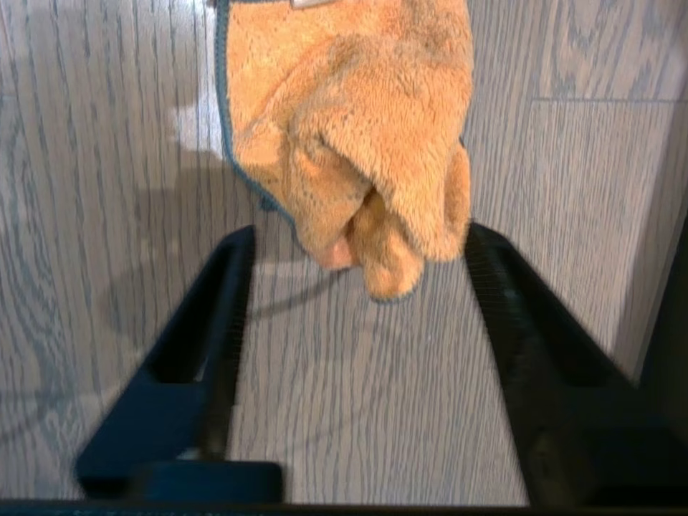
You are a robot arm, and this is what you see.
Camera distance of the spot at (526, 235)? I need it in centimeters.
29.2 centimetres
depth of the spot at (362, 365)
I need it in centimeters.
30.4 centimetres
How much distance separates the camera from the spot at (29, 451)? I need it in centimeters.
25.9 centimetres
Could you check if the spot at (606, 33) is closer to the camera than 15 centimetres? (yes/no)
No
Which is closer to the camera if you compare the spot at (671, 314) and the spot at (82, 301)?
The spot at (82, 301)
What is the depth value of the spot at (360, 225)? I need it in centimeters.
20.9 centimetres
